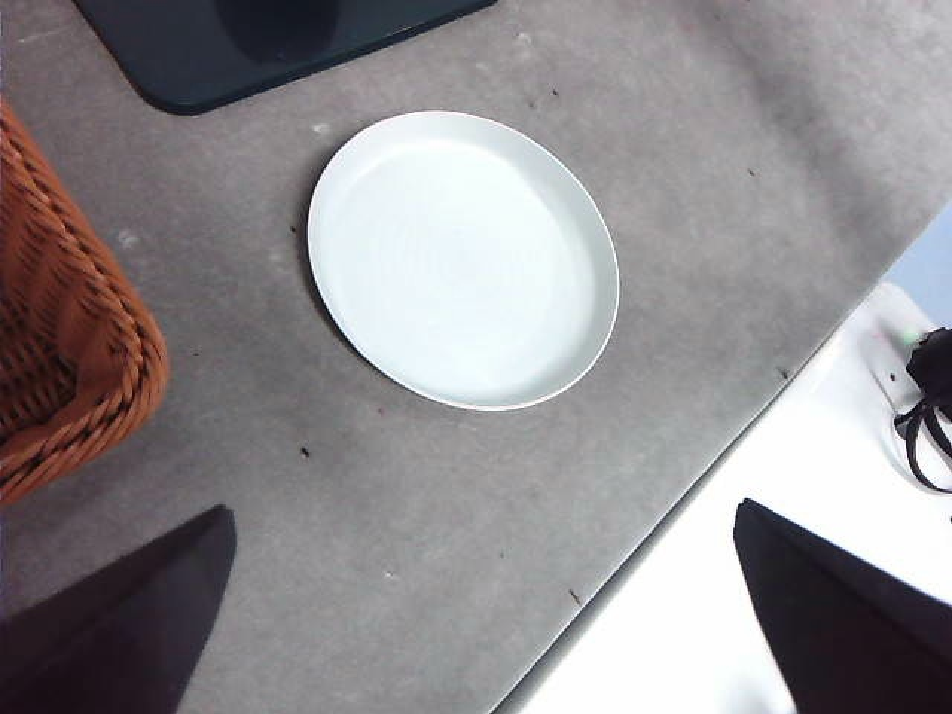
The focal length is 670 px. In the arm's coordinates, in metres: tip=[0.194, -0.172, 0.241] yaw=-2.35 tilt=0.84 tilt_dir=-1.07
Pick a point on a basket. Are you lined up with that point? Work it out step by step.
Basket: pixel (84, 363)
Going straight down, the gripper lands at: (342, 616)
Gap right in the picture ≈ -0.120 m
Gap up in the picture ≈ 0.095 m
Picture right, in the arm's axes = (cos(yaw), sin(yaw)) = (cos(-2.35), sin(-2.35)) = (-0.703, -0.711)
Picture up, in the arm's axes = (-sin(yaw), cos(yaw)) = (0.711, -0.703)
Move = gap right × picture right + gap up × picture up = -0.120 × (-0.703, -0.711) + 0.095 × (0.711, -0.703) = (0.152, 0.019) m
Target = tip + move = (0.194, -0.172) + (0.152, 0.019) = (0.346, -0.153) m
Distance to move = √(0.152² + 0.019²) = 0.153 m
Lined up (within 0.02 m)? 0.153 ≥ 0.02, so no
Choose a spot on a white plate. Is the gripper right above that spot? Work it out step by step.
White plate: pixel (464, 264)
Going straight down, the gripper lands at: (342, 616)
Gap right in the picture ≈ 0.053 m
Gap up in the picture ≈ 0.194 m
Picture right, in the arm's axes = (cos(yaw), sin(yaw)) = (cos(-2.35), sin(-2.35)) = (-0.703, -0.711)
Picture up, in the arm's axes = (-sin(yaw), cos(yaw)) = (0.711, -0.703)
Move = gap right × picture right + gap up × picture up = 0.053 × (-0.703, -0.711) + 0.194 × (0.711, -0.703) = (0.101, -0.174) m
Target = tip + move = (0.194, -0.172) + (0.101, -0.174) = (0.295, -0.346) m
Distance to move = √(0.101² + (-0.174)²) = 0.201 m
Lined up (within 0.02 m)? 0.201 ≥ 0.02, so no
